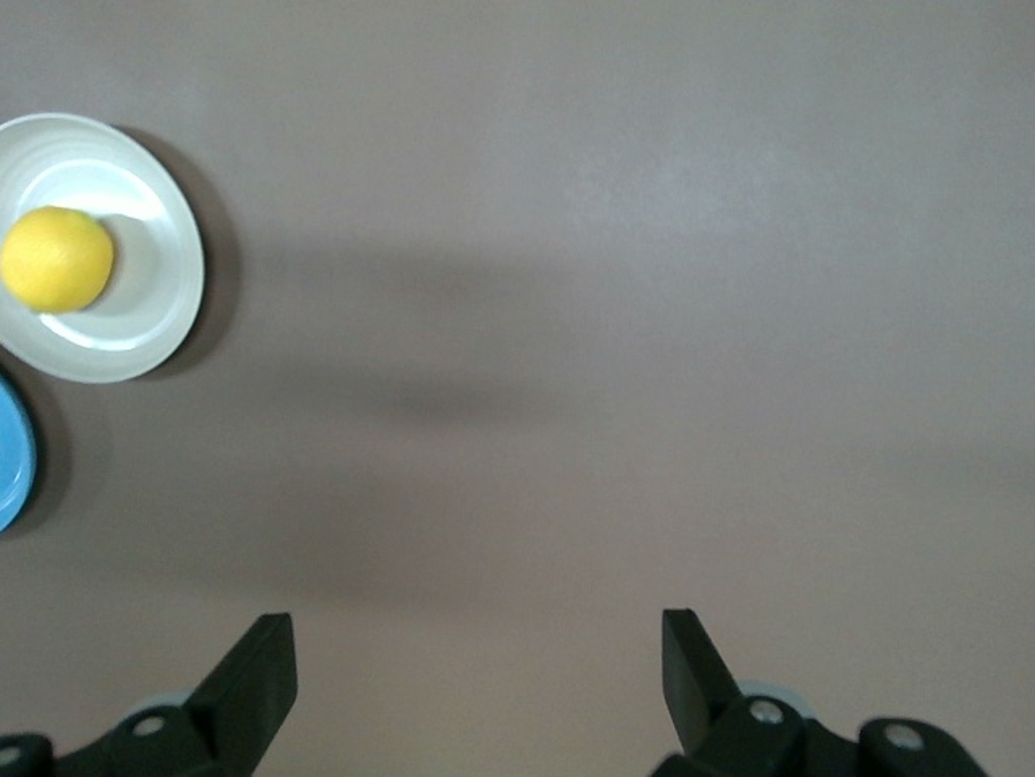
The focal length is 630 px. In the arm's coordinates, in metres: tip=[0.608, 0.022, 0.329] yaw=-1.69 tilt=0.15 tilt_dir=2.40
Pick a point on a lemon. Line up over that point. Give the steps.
Lemon: at (57, 259)
Spot straight below the gripper: (540, 367)
Offset right in the picture ≈ -0.338 m
Offset up in the picture ≈ 0.088 m
Picture right, in the arm's axes = (cos(yaw), sin(yaw)) = (cos(-1.69), sin(-1.69)) = (-0.119, -0.993)
Picture up, in the arm's axes = (-sin(yaw), cos(yaw)) = (0.993, -0.119)
Move = offset right * picture right + offset up * picture up = -0.338 * (-0.119, -0.993) + 0.088 * (0.993, -0.119) = (0.128, 0.325) m
Goal = tip + move = (0.608, 0.022) + (0.128, 0.325) = (0.736, 0.347) m
Distance to move = sqrt(0.128^2 + 0.325^2) = 0.349 m
Lined up before the move (within 0.02 m)? 0.349 >= 0.02, so no
